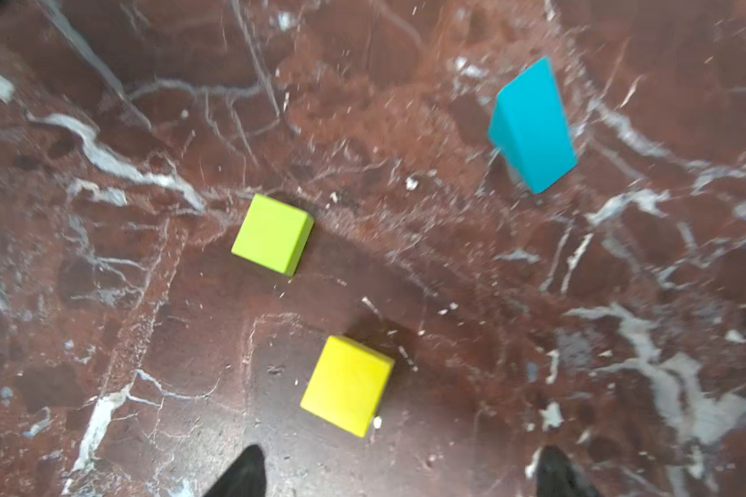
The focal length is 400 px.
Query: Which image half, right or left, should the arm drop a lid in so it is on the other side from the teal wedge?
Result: Left.
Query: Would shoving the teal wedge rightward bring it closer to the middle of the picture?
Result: No.
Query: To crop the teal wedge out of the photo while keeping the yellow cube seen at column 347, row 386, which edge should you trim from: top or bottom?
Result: Top.
